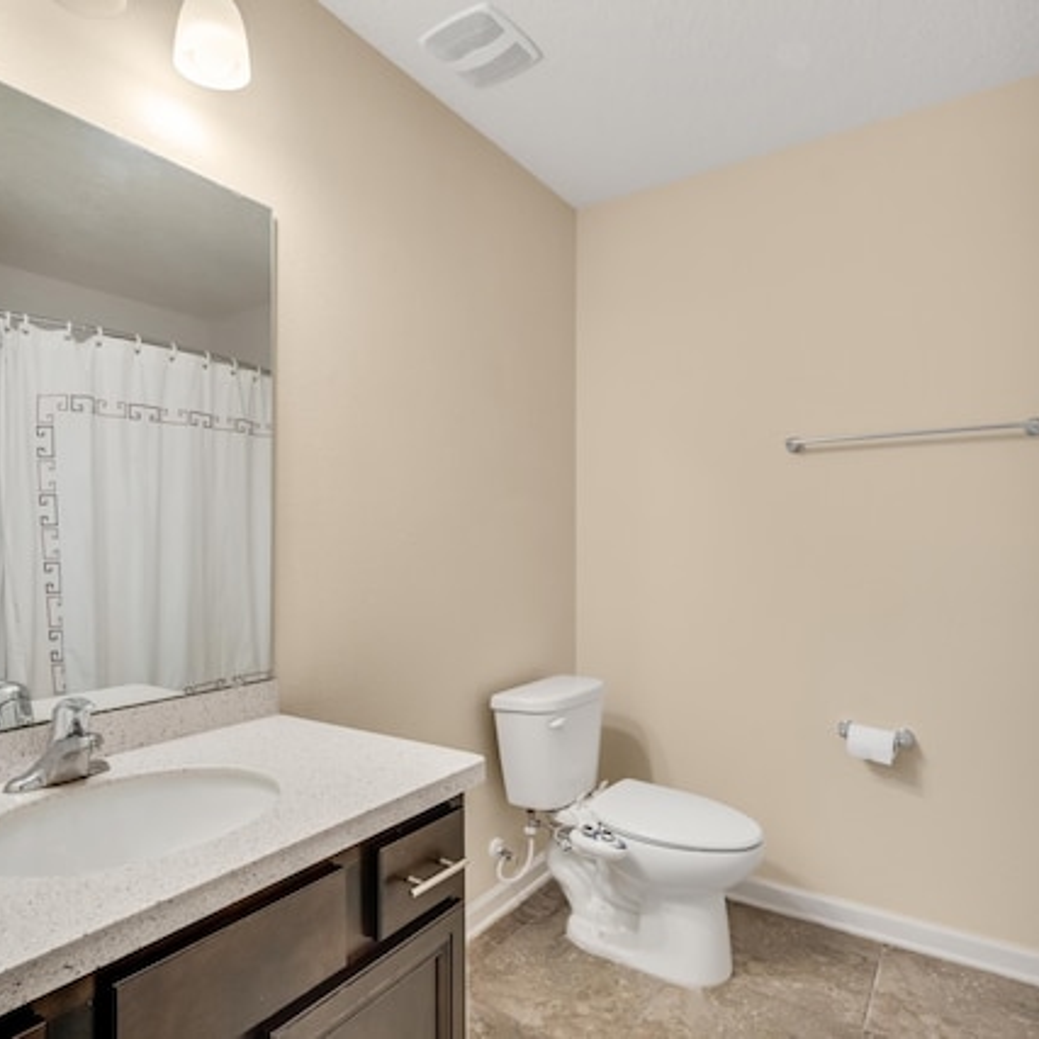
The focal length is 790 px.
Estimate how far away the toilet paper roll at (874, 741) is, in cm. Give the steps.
Opposite edges: (844, 739), (897, 750)
Actual span: about 14.6 cm
Span in the image = sqrt((897 - 844)^2 + (750 - 739)^2) = 54 px
Distance = focal length * actual span / span in the image = 790 * 14.6 / 54 = 213.6 cm
